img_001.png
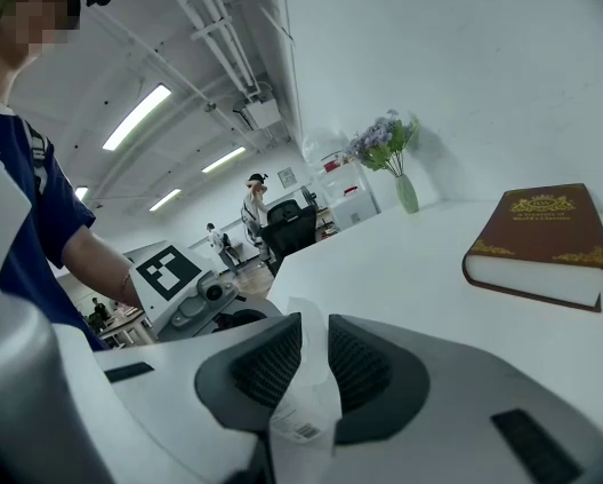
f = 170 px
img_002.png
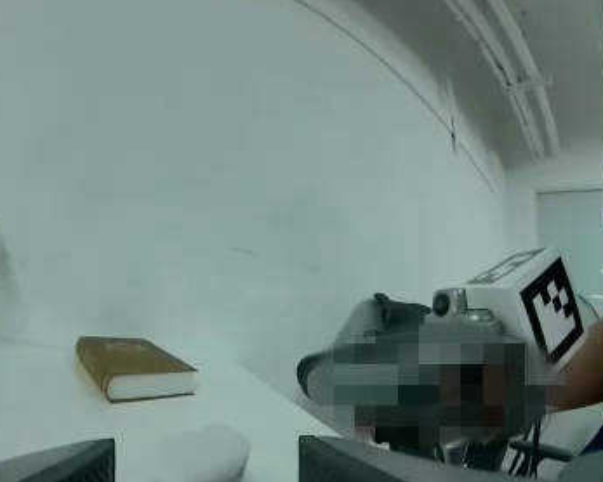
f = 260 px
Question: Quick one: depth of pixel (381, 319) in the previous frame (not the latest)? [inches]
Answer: about 8.4 inches

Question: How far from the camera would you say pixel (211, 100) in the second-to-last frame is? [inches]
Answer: about 99.1 inches

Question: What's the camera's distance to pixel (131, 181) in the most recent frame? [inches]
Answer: about 22.0 inches

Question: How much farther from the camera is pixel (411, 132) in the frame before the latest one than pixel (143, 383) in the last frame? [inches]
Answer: 5.0 inches

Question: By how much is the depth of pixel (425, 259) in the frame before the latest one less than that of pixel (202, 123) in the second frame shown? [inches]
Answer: 16.8 inches

